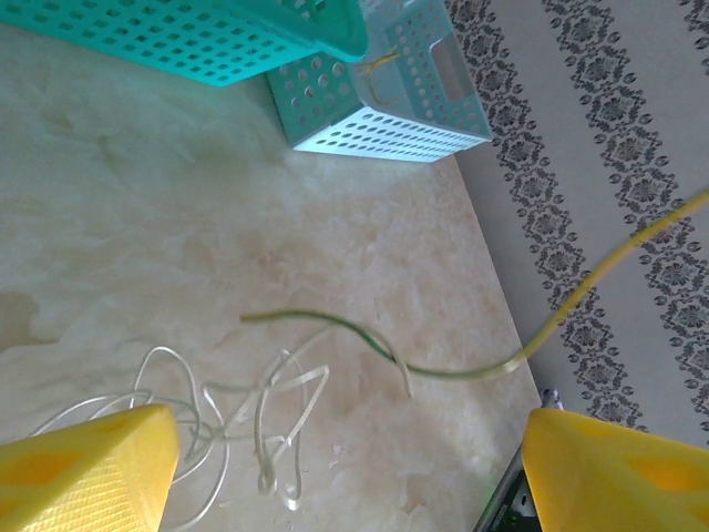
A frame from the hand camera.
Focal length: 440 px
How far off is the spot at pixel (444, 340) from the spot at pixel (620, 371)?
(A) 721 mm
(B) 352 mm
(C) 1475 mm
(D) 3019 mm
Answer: B
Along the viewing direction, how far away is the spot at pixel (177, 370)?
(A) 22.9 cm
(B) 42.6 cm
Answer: A
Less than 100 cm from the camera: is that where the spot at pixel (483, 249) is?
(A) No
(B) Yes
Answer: B
